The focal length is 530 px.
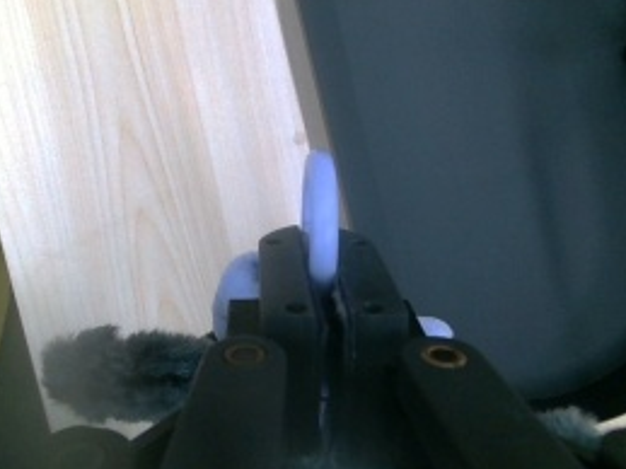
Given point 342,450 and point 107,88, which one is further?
point 107,88

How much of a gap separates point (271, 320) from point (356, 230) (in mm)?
169

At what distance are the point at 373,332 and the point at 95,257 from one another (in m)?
0.198

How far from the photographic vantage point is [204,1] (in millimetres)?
235

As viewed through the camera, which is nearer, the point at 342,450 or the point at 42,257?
the point at 342,450

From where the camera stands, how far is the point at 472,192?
0.248 meters

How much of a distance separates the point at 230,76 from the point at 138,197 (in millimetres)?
71

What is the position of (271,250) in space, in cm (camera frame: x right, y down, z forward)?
(-0.9, 0.3, 10.6)

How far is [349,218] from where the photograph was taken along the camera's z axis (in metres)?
0.246

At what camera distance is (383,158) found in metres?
0.245

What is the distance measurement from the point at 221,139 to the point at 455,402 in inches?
7.74

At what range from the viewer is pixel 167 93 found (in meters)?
0.238

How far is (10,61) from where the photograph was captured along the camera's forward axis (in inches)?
9.11

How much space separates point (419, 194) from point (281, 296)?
0.172 m

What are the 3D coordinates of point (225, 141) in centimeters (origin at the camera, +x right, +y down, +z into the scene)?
(-4.1, -4.3, 24.1)

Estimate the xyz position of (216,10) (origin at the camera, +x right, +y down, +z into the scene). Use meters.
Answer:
(-0.044, -0.101, 0.235)

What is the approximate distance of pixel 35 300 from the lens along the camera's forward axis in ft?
0.799

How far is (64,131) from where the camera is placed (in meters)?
0.236

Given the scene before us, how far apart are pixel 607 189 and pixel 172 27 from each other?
0.211 meters

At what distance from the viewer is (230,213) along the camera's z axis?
245mm

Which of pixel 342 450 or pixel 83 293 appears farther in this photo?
pixel 83 293
